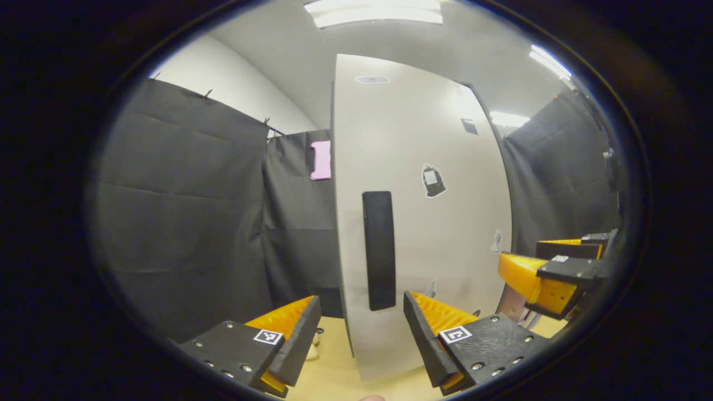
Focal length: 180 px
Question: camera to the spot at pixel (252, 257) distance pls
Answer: 825 mm

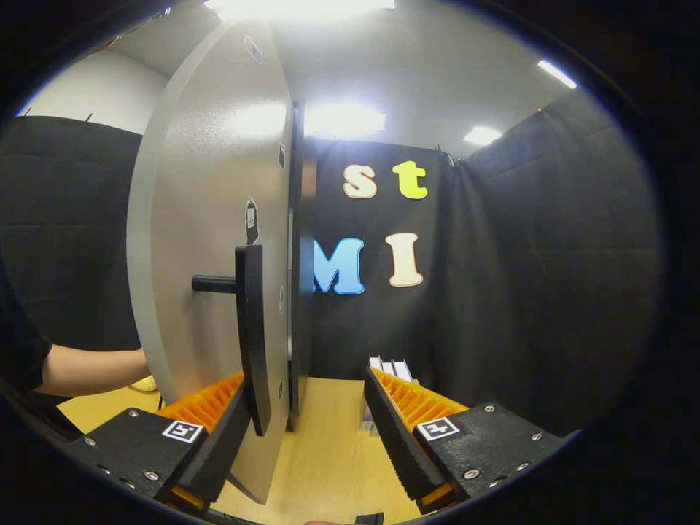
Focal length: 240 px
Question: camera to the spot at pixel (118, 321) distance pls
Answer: 471 mm

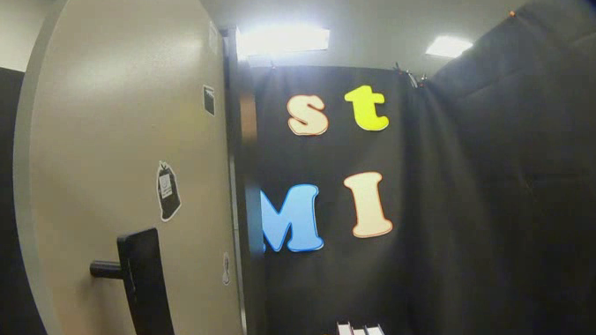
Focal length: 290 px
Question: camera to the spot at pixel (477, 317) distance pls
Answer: 601 mm

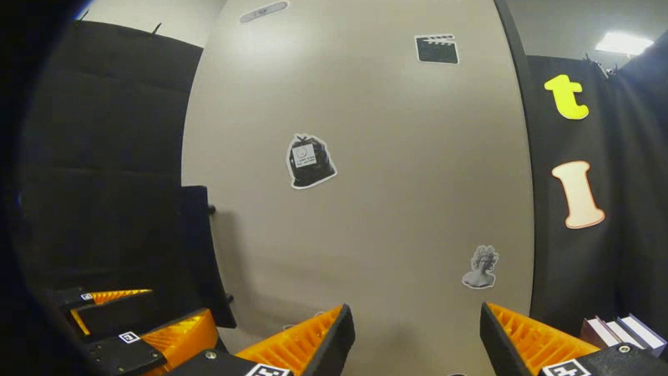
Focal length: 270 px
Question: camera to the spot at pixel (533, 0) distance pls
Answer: 957 mm

